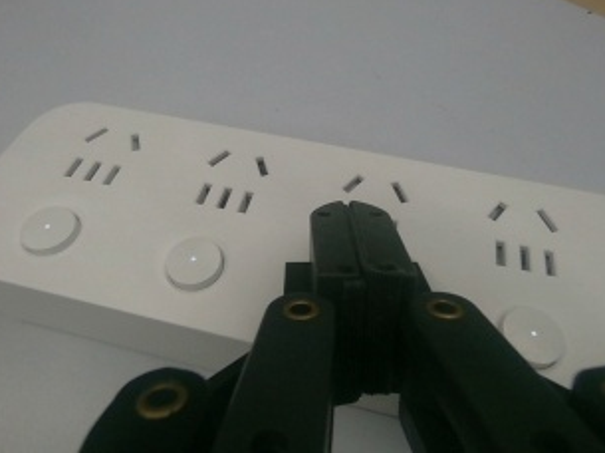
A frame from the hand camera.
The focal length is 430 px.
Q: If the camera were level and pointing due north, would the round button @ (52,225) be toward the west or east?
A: west
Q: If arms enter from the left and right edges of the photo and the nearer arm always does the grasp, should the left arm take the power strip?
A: yes
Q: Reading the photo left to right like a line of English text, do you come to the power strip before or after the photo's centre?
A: before
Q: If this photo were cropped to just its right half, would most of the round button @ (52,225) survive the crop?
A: no
